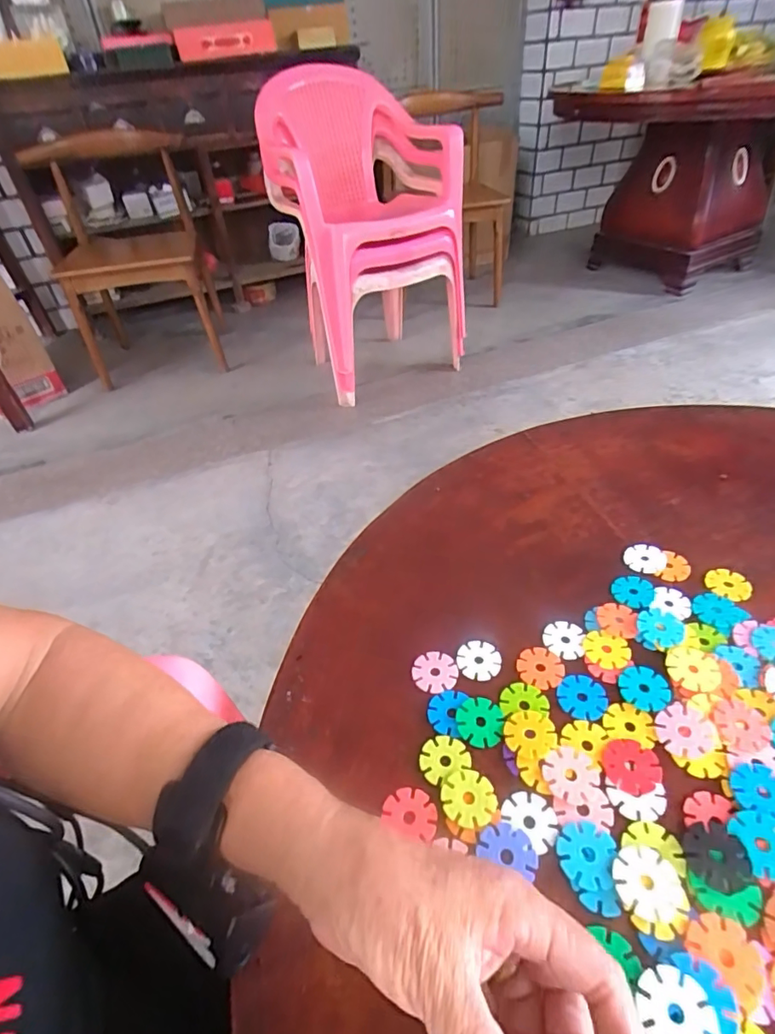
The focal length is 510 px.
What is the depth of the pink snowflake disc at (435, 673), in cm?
36.5
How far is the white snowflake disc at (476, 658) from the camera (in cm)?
36.8
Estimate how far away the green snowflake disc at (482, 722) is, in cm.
33.4
